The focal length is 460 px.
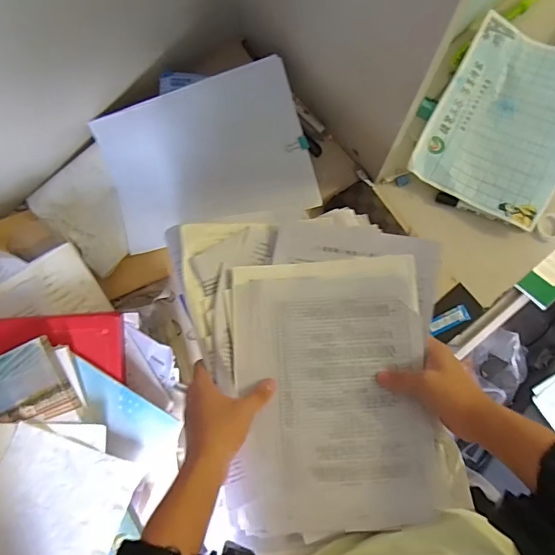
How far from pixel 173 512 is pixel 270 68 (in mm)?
543

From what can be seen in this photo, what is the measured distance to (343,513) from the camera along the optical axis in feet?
1.625

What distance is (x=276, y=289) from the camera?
0.544m

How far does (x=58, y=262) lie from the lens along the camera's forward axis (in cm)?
63.6

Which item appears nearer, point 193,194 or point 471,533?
point 471,533

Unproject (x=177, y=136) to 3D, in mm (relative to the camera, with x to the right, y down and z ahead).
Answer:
(-145, -205, 660)

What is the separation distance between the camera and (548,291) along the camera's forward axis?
43.32 inches

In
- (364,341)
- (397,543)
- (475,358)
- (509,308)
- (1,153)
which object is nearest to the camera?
(397,543)

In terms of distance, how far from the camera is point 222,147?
66.8 centimetres

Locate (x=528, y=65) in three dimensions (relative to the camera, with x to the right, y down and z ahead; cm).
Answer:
(38.5, -32.6, 67.5)

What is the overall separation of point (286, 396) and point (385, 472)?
0.135 metres

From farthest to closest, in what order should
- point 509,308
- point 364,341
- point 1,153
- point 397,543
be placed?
point 509,308, point 1,153, point 364,341, point 397,543

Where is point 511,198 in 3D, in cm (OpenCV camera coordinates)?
(34.1, -11.6, 65.0)

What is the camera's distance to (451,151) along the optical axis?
67.2cm

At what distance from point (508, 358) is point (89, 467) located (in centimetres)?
98.6

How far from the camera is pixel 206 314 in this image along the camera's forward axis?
0.533 meters

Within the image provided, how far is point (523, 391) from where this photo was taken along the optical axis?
1134 millimetres

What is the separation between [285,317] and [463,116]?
1.388 ft

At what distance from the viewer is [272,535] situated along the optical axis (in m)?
0.503

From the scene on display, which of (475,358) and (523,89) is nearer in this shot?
(523,89)

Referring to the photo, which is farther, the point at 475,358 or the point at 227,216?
the point at 475,358

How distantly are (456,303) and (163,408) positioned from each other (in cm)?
43.9

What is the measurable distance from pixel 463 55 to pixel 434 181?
20.2 centimetres
